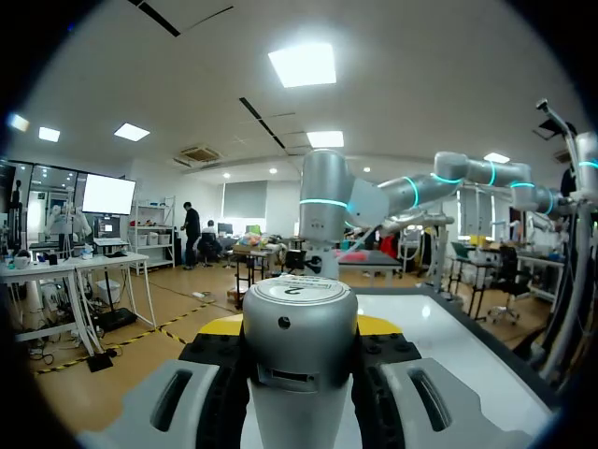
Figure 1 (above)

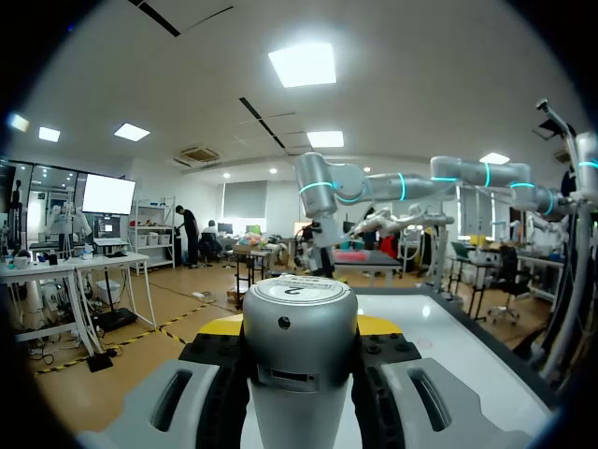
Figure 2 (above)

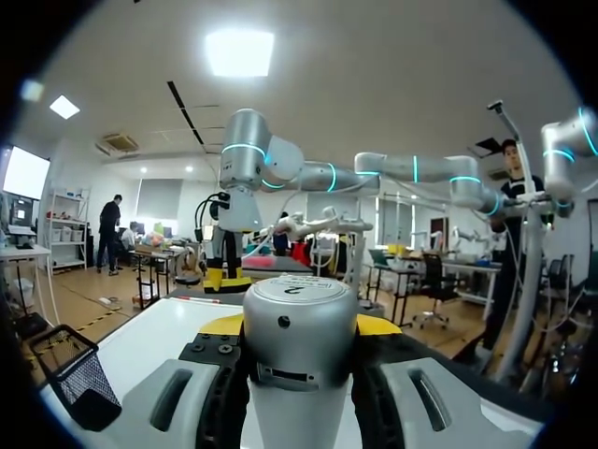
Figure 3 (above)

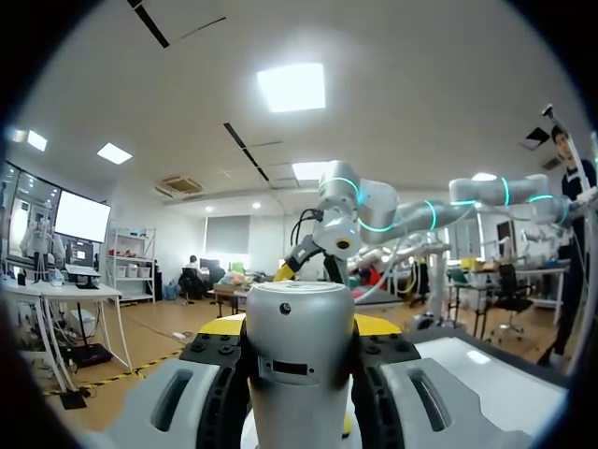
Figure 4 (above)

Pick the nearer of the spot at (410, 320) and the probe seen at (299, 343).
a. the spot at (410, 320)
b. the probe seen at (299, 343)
b
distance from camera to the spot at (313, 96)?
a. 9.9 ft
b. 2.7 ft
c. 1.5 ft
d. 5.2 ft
d
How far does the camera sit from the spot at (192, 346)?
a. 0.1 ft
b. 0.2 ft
b
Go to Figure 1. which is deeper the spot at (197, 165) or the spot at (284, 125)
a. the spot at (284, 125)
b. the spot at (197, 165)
b
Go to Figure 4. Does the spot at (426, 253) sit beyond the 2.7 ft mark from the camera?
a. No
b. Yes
b
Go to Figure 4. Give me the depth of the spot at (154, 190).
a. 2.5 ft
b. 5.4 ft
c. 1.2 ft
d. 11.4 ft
d
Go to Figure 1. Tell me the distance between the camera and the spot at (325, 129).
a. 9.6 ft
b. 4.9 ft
a
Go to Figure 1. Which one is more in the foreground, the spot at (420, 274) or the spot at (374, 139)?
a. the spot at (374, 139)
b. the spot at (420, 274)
a
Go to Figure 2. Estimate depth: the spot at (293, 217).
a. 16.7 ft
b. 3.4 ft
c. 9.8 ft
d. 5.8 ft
a
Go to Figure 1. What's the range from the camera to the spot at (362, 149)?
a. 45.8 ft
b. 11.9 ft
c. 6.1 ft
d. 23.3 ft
b
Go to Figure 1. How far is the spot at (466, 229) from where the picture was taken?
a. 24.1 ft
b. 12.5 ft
b
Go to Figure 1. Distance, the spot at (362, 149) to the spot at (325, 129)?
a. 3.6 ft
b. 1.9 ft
a
